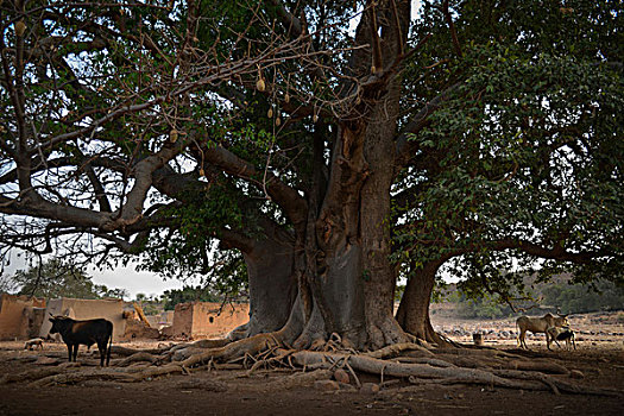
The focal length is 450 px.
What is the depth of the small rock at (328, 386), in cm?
598.8
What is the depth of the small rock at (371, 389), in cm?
594.1
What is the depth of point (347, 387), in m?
6.074
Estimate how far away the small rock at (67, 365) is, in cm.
766.8
